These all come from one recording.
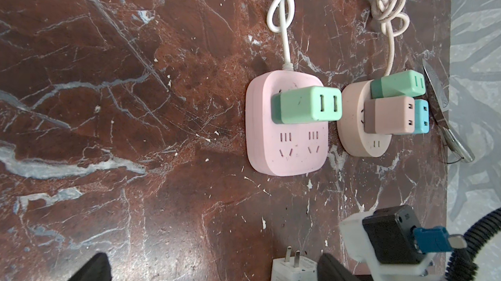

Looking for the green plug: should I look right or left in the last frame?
Right
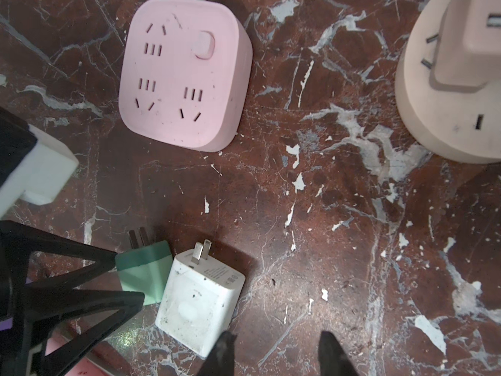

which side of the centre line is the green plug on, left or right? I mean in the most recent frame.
Left
